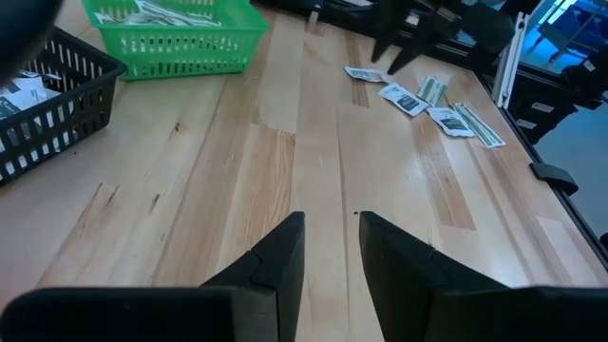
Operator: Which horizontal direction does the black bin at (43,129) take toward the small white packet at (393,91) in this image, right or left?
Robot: right
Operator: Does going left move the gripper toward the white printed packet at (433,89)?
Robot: nope
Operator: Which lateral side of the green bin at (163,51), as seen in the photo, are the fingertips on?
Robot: right
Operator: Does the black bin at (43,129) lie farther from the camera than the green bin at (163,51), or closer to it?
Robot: closer
